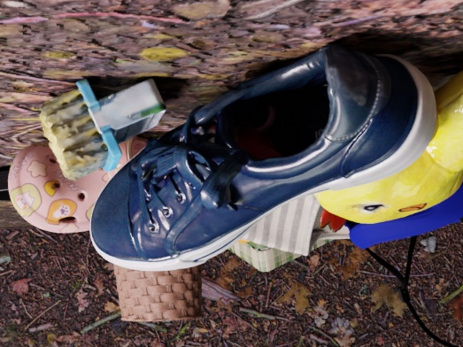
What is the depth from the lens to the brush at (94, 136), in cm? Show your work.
Opposite edges: (40, 111), (165, 111)
Physical span across the view ≈ 9.0 cm
Span in pixels = 165 - 40 = 125 px
Focal length ≈ 810 px
Depth = focal length * physical span / span in pixels = 810 * 9.0 / 125 = 58.3 cm
